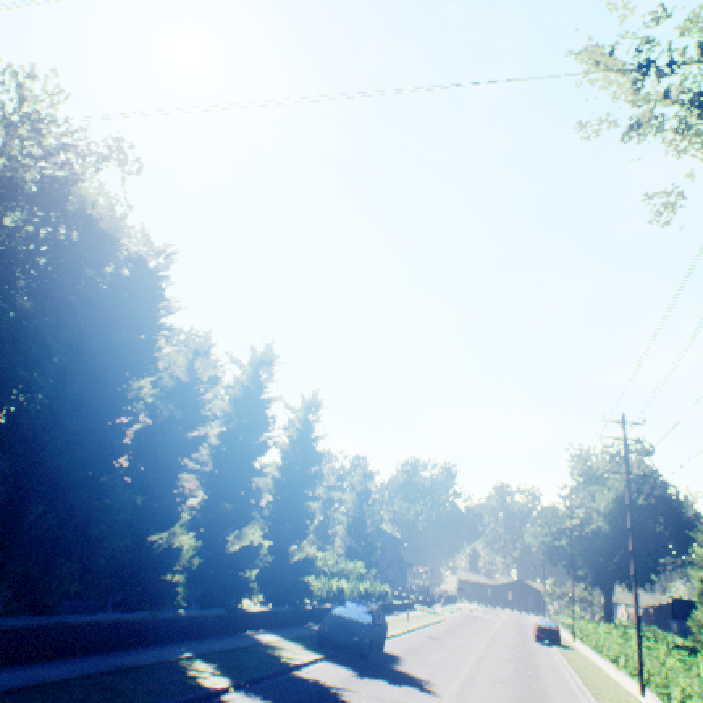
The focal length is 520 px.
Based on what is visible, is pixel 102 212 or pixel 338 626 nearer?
pixel 102 212

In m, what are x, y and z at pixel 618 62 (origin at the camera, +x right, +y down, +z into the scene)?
(7.92, -8.62, 14.07)

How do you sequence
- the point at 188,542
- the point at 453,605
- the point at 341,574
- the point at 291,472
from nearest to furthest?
the point at 188,542
the point at 291,472
the point at 341,574
the point at 453,605

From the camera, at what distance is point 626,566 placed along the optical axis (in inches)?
2736

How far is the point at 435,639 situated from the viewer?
31.4 meters

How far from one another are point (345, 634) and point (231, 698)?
8.39 meters

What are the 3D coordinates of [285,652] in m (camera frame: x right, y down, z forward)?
(-2.07, 9.40, 18.05)

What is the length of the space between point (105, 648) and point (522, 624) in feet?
207

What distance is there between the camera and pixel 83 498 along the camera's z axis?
12.9m

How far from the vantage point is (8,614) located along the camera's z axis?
53.1 feet

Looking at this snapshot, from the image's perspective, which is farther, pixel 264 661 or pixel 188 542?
pixel 188 542

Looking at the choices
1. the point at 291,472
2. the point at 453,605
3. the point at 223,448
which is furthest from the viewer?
the point at 453,605

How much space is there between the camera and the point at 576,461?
255 feet

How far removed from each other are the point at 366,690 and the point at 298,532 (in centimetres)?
1187

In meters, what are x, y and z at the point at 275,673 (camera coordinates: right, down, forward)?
(-1.98, 8.37, 15.09)

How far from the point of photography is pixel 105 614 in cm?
1388

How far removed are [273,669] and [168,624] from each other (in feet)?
11.3

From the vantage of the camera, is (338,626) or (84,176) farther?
(338,626)

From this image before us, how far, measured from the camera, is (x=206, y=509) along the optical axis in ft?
66.2

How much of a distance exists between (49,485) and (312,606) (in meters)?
17.7

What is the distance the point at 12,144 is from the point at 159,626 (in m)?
14.1

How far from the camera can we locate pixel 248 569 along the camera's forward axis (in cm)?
2161

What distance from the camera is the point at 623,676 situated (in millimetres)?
29127
